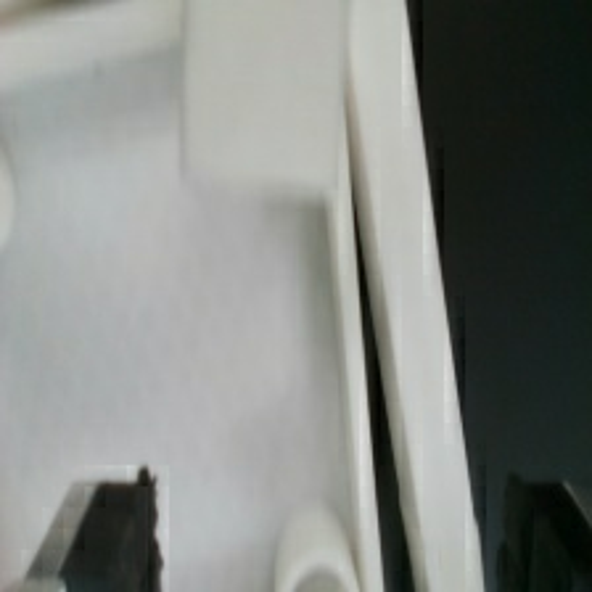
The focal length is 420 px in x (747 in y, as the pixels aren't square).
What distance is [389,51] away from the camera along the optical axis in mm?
137

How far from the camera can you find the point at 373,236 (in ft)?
0.471

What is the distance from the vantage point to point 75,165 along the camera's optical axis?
160mm

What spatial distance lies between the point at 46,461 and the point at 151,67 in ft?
0.325

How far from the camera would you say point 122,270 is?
0.165m

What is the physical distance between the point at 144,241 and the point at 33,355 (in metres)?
0.051

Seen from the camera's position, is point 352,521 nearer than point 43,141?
No

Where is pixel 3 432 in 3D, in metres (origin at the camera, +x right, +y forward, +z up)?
(-0.119, 0.167, -0.032)

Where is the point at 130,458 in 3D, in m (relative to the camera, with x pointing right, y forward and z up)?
(-0.070, 0.172, -0.039)

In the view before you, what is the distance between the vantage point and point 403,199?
0.464ft

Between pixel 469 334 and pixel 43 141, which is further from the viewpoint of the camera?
pixel 469 334

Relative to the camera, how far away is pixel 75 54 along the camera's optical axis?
0.439 ft

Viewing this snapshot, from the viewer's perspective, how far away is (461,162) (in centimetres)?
17.1

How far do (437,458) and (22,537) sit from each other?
6.58 inches

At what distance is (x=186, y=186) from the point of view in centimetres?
16.4

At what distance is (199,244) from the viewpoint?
0.166 meters

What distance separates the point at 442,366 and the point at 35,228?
0.155 meters

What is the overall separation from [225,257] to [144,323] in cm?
3.6

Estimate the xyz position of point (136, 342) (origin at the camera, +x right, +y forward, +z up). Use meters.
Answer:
(-0.066, 0.168, -0.012)

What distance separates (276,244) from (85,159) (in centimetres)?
7.5
